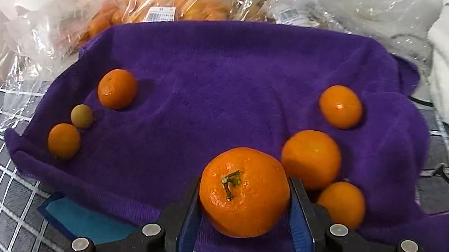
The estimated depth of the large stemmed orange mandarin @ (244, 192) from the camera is 9.6 cm.
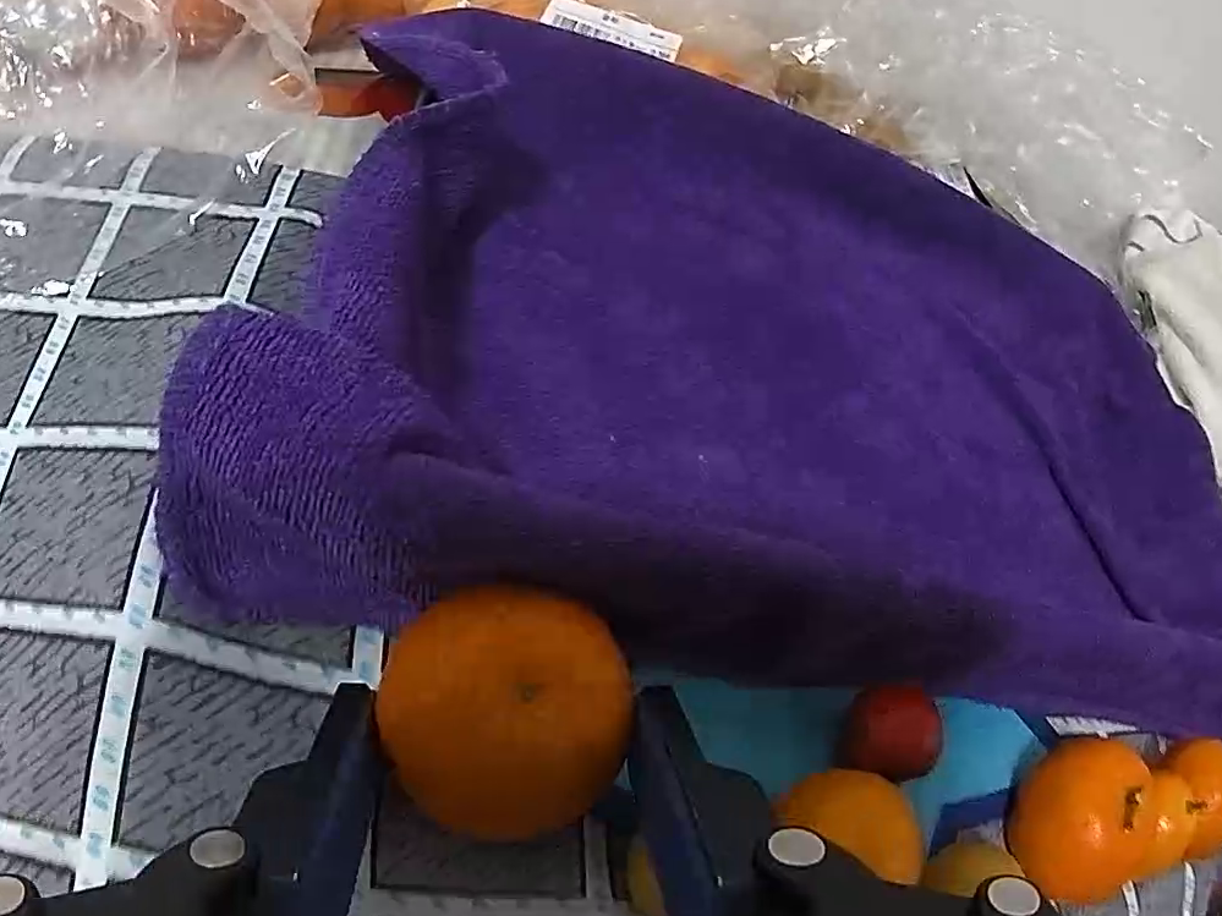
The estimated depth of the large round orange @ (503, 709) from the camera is 10.1 cm.
